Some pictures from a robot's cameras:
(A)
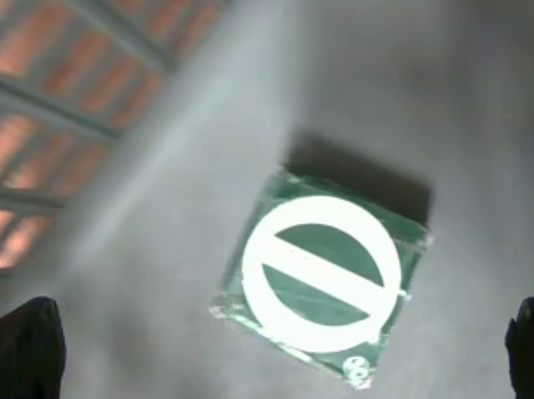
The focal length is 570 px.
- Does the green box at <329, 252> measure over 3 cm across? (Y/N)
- Y
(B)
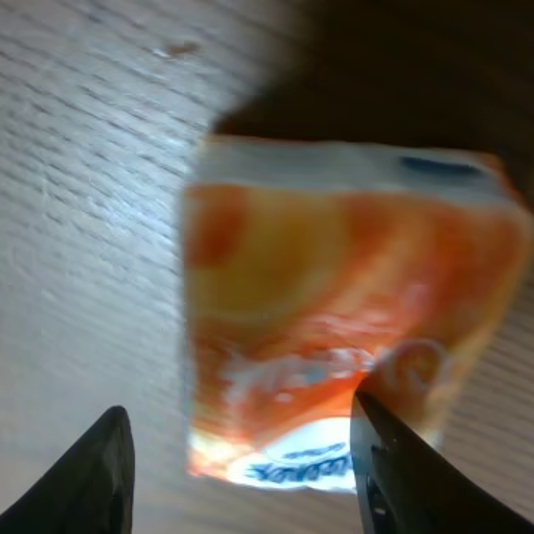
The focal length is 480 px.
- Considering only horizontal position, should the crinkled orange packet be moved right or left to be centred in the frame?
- left
